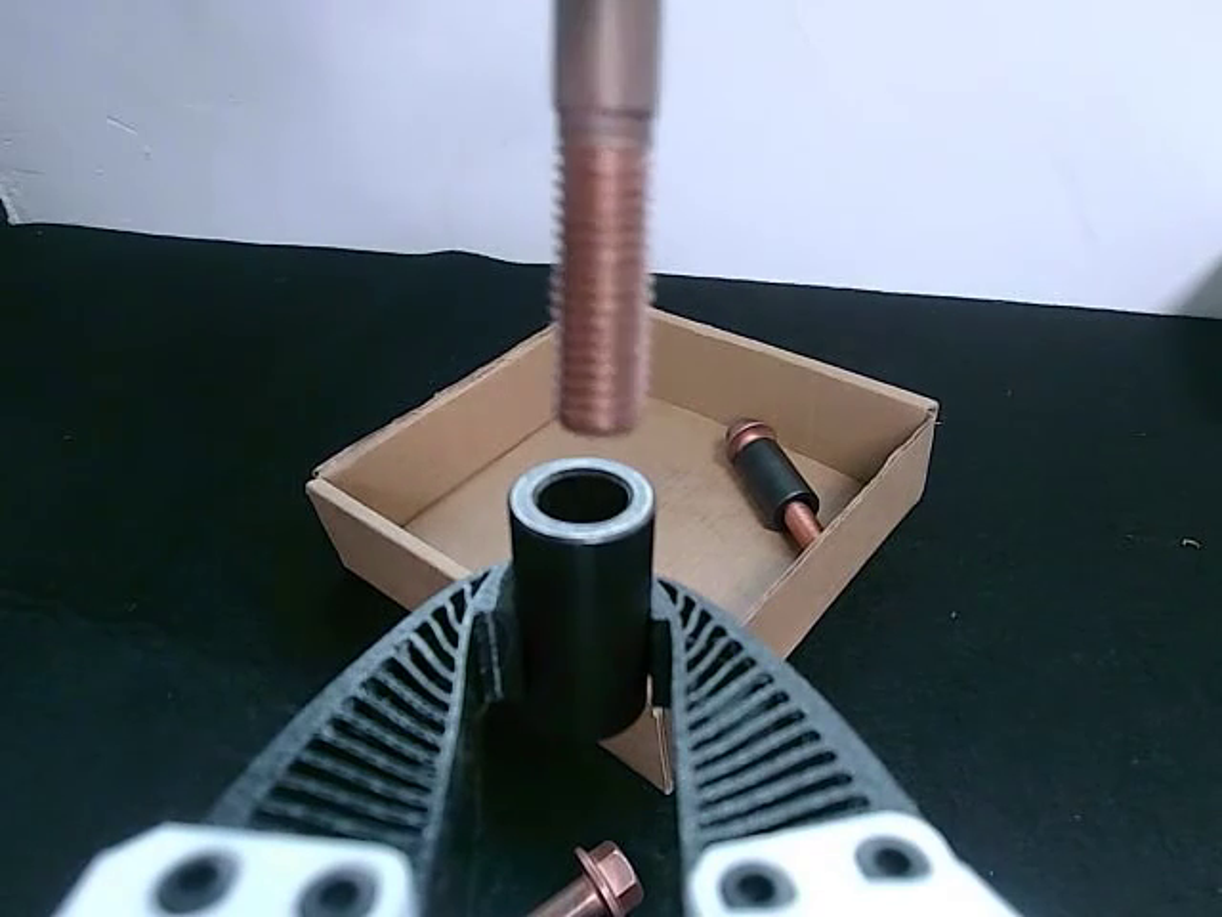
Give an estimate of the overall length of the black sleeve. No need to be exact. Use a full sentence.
Taking its longest dimension, the black sleeve measures about 0.04 metres.
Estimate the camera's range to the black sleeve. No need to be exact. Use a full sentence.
The black sleeve appears at a camera distance of 0.11 metres.
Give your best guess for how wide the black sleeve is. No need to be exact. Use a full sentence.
The black sleeve measures 0.02 metres across.
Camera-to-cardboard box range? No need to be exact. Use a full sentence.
The z-distance from the camera to the cardboard box is 0.37 metres.
